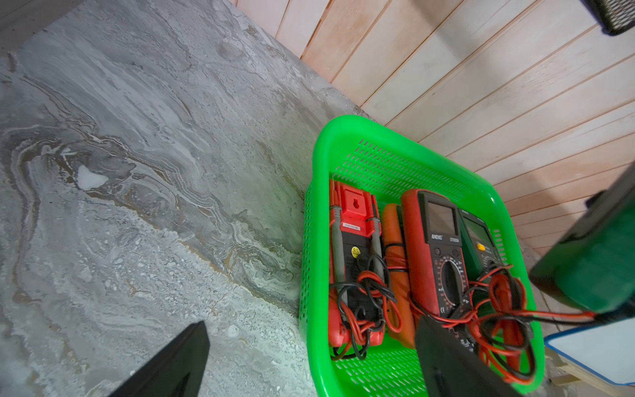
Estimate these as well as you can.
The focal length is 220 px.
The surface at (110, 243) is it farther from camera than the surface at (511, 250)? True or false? False
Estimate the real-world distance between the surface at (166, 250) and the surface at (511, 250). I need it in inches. 18.4 inches
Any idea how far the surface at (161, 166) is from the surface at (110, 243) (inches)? 3.0 inches
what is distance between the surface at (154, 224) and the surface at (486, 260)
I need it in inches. 15.8 inches
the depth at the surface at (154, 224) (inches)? 8.1 inches
